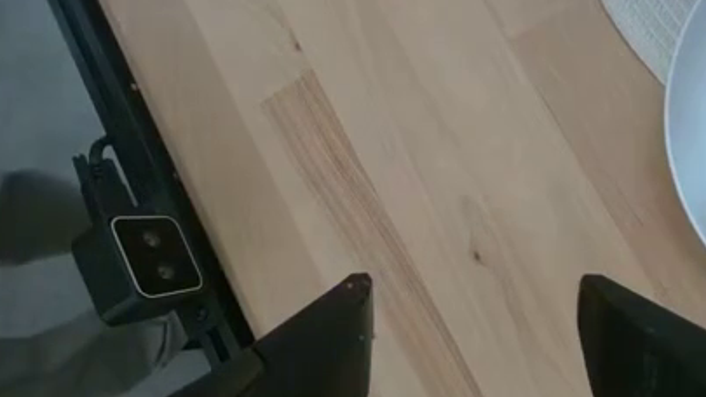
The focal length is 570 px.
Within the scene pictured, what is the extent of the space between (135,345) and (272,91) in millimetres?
164

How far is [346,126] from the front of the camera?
0.298m

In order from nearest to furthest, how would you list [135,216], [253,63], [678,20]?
[678,20]
[135,216]
[253,63]

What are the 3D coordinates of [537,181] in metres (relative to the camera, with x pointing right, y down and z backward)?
(0.089, -0.008, -0.262)

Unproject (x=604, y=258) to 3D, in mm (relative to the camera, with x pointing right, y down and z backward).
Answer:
(118, 28, -249)

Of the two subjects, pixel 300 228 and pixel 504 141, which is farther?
pixel 300 228

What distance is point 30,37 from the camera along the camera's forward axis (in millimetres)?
377

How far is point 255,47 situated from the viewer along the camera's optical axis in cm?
31.9

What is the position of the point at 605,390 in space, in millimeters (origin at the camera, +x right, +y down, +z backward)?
(40, 31, -84)

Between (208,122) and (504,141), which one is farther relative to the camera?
(208,122)

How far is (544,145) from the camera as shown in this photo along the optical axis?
0.261 m

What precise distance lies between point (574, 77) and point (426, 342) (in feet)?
0.487

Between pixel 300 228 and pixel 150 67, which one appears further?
pixel 150 67

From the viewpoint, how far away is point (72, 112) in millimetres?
363

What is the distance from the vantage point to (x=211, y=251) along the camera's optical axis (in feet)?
1.059

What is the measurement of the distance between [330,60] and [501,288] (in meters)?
0.148

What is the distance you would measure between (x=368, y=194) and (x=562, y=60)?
0.117 metres

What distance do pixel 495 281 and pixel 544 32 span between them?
12.4 centimetres

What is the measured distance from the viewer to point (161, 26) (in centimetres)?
34.1

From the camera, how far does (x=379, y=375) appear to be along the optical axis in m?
0.286

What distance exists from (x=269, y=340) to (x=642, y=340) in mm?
49

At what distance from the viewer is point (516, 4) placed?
0.269m

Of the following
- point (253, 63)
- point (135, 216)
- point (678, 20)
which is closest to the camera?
point (678, 20)
